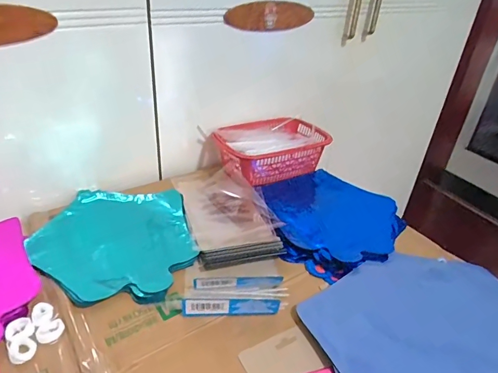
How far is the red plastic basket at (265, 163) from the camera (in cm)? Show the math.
Endpoints: (220, 158), (332, 137)
True size ~ 22.6 cm
Size in pixels = sqrt((332 - 220)**2 + (158 - 137)**2) = 114 px
Focal length ~ 380 px
Depth = focal length * true size / size in pixels = 380 * 22.6 / 114 = 75.3 cm
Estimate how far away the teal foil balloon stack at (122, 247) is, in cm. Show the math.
Endpoints: (25, 250), (194, 241)
True size ~ 24.2 cm
Size in pixels = sqrt((194 - 25)**2 + (250 - 241)**2) = 169 px
Depth = focal length * true size / size in pixels = 380 * 24.2 / 169 = 54.4 cm
